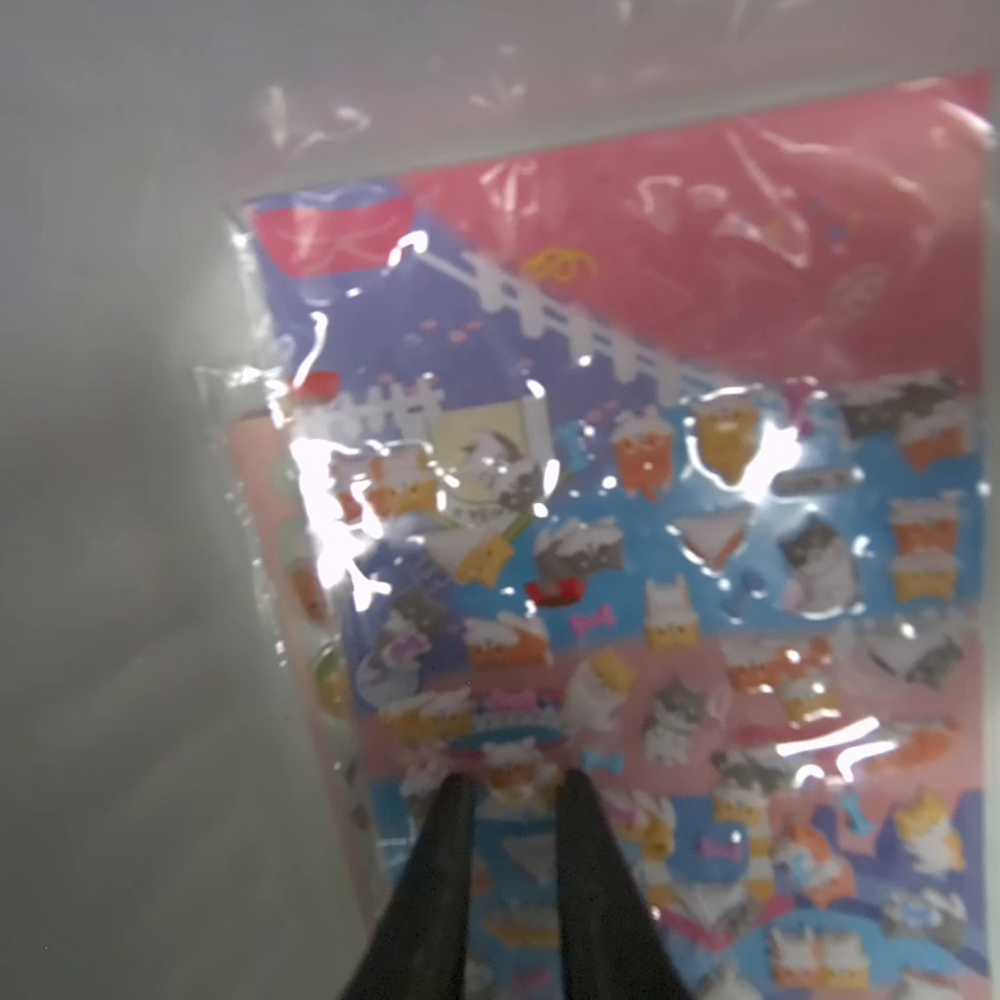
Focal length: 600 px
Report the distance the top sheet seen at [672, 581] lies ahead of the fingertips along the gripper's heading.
0.012 m

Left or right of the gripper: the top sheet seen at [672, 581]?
Right

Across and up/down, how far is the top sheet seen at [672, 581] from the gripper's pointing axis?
Right 0.025 m / up 0.032 m

